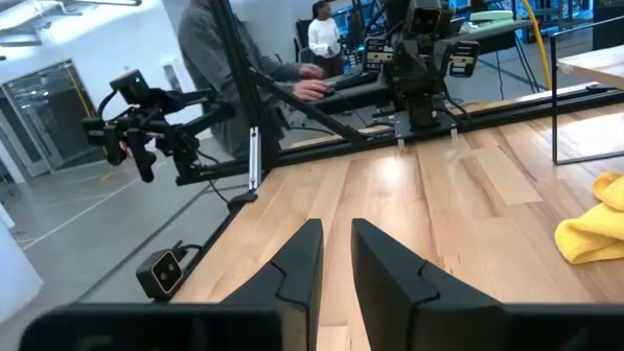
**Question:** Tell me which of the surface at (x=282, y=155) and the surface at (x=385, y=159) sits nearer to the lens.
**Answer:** The surface at (x=385, y=159).

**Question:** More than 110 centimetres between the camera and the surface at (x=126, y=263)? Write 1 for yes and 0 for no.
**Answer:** 1

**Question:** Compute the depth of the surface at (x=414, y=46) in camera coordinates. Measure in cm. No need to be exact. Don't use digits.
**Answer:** Fifty-three centimetres.

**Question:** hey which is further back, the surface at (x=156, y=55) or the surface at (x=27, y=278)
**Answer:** The surface at (x=156, y=55).

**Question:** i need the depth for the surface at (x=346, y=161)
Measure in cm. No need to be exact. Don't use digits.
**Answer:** Seventy-three centimetres.

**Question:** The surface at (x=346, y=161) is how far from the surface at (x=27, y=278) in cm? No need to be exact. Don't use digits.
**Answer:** Two hundred sixty-seven centimetres.

